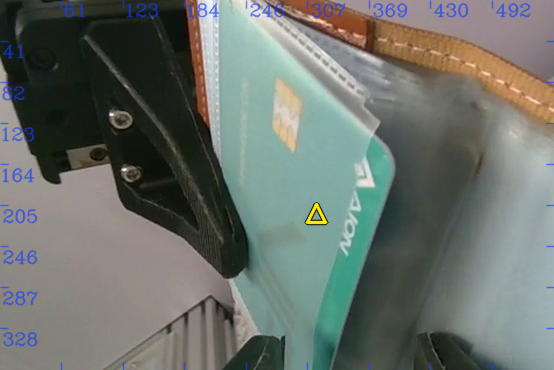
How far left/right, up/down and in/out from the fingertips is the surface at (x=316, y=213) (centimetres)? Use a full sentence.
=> Along the gripper's own axes, the surface at (x=316, y=213) is offset from the fingertips by 0.7 centimeters left, 3.0 centimeters up and 0.3 centimeters forward.
